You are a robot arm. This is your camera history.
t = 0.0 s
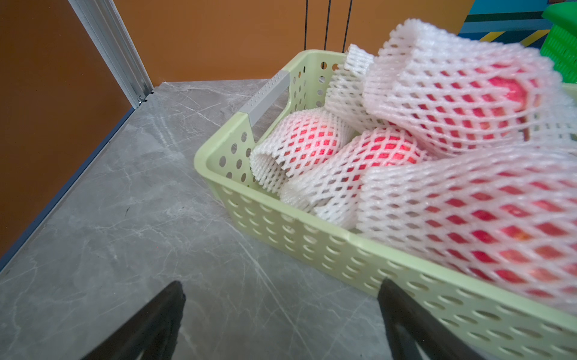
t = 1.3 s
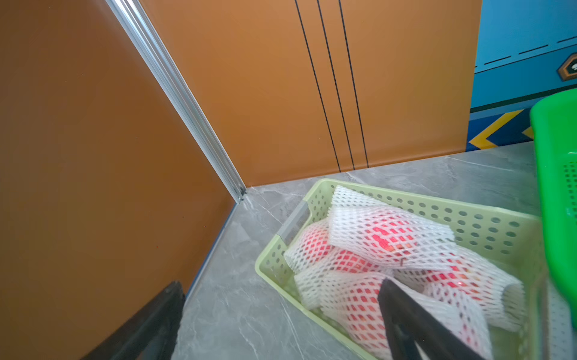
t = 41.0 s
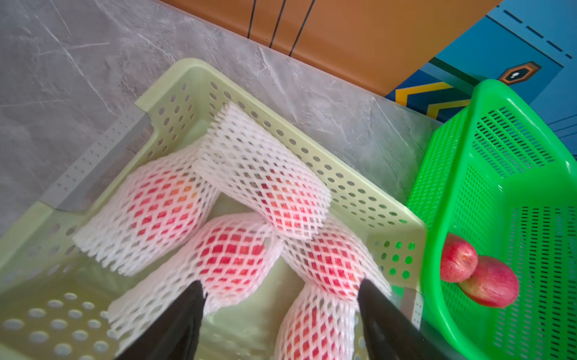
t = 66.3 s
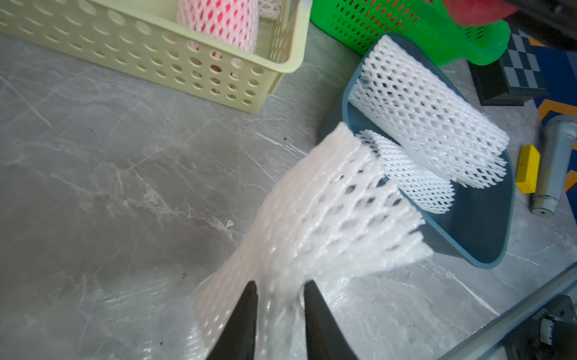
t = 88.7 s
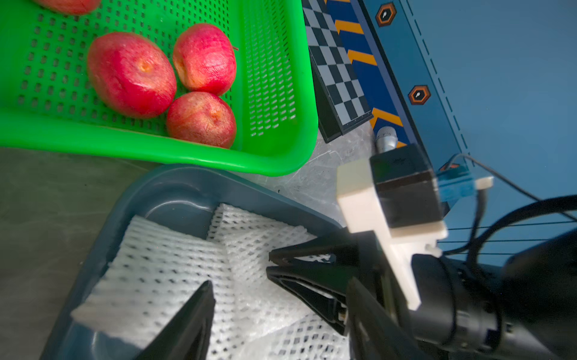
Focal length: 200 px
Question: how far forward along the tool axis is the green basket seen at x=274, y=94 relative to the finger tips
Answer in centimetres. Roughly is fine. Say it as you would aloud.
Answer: nineteen centimetres

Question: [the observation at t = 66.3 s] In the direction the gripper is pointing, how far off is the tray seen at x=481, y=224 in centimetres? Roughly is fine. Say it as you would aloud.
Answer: fifteen centimetres

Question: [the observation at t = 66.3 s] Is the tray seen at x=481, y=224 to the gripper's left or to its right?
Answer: right

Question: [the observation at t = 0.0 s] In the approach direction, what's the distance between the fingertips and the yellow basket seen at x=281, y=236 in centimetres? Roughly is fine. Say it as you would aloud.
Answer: four centimetres

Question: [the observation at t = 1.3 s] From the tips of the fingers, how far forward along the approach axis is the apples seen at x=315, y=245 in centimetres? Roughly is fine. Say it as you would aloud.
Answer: eighteen centimetres

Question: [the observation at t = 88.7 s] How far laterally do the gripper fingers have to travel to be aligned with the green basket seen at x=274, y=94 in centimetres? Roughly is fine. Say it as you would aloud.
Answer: left by one centimetre

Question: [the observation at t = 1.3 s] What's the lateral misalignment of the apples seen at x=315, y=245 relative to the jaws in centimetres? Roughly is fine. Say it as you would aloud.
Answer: right by five centimetres

